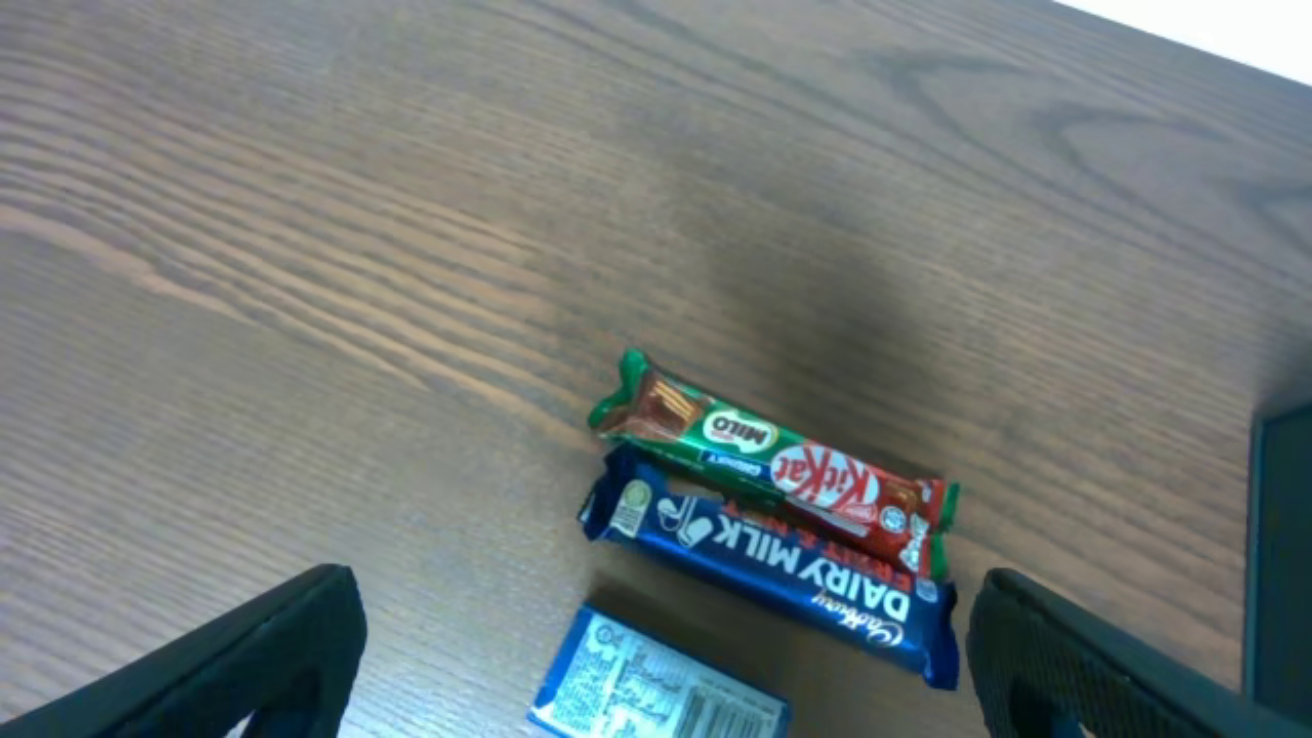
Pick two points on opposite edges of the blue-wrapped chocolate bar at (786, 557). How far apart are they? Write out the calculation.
True size ≈ 2.9 cm
Opposite edges: (766, 605), (798, 530)
Size in pixels = √((798 − 766)² + (605 − 530)²) = 82 px
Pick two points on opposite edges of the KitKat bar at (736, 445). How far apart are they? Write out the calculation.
True size ≈ 13.2 cm
Opposite edges: (614, 394), (941, 532)
Size in pixels = √((941 − 614)² + (532 − 394)²) = 355 px
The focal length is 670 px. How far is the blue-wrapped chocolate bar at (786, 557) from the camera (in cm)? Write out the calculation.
Distance from the camera = focal length × true size / size in pixels = 670 × 2.9 / 82 = 23.7 cm
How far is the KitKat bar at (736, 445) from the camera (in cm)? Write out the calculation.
Distance from the camera = focal length × true size / size in pixels = 670 × 13.2 / 355 = 24.9 cm
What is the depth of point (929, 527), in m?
0.248
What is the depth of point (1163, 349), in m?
0.305
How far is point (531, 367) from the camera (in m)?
0.269
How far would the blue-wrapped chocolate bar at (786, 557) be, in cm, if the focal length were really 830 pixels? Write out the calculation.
Distance from the camera = focal length × true size / size in pixels = 830 × 2.9 / 82 = 29.4 cm
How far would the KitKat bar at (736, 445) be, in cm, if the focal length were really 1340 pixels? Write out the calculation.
Distance from the camera = focal length × true size / size in pixels = 1340 × 13.2 / 355 = 49.8 cm
